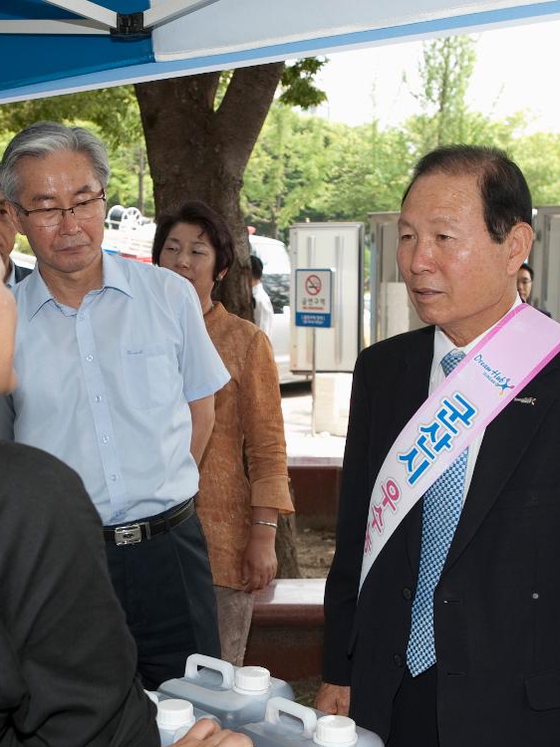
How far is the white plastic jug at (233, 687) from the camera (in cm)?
195.0
